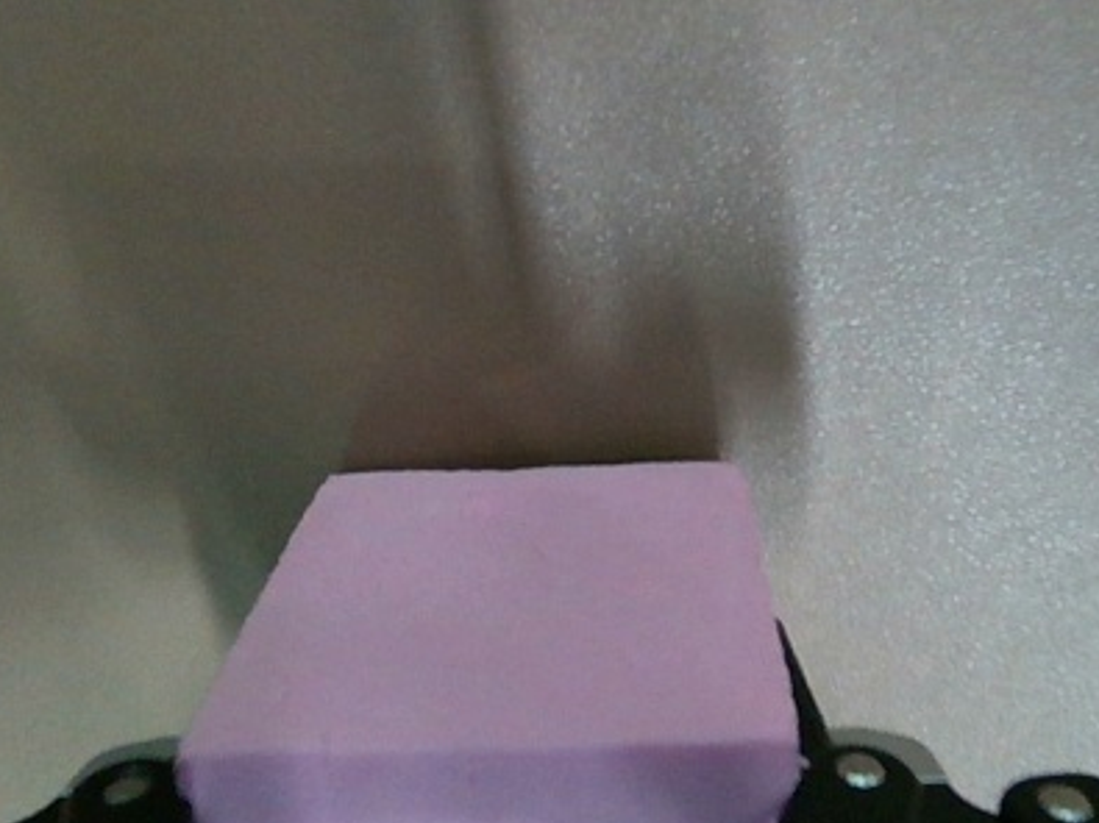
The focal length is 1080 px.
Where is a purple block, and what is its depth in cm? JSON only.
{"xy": [496, 710], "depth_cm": 11.1}
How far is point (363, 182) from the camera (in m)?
0.160
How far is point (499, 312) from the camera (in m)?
0.164
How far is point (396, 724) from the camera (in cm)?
11.1
